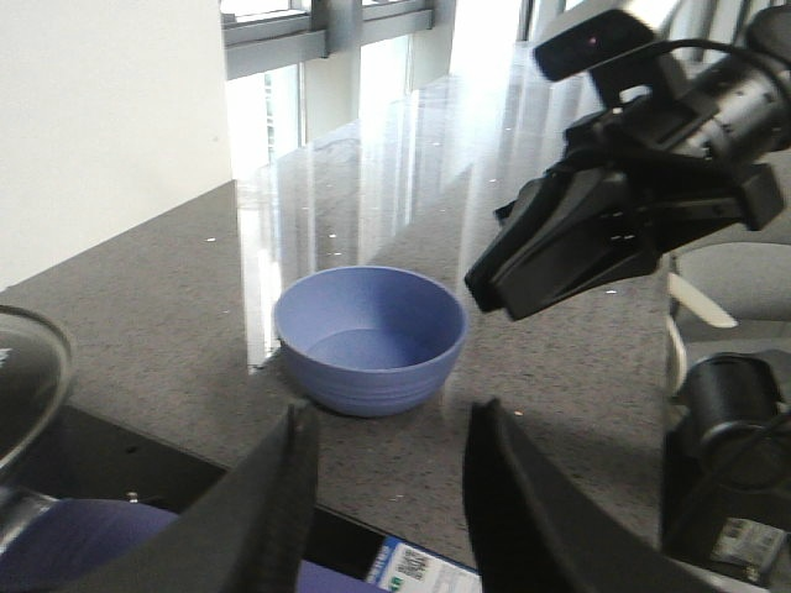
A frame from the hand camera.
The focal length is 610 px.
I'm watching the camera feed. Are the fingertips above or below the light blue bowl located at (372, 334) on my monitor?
The fingertips appear below the light blue bowl located at (372, 334) in the 2D image.

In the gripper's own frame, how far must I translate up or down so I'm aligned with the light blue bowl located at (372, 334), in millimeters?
The gripper should go 168 mm down.

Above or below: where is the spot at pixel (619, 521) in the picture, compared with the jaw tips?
In the picture, the spot at pixel (619, 521) is below the jaw tips.

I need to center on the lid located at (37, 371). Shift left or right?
Left, no doubt.

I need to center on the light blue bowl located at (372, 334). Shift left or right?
Left, no doubt.

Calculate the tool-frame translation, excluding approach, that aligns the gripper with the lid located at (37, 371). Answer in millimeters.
Move the gripper 144 mm left and 54 mm down.

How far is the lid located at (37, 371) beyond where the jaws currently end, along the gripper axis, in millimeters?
About 126 mm along the axis.

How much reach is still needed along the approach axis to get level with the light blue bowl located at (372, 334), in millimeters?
Estimated 386 mm.

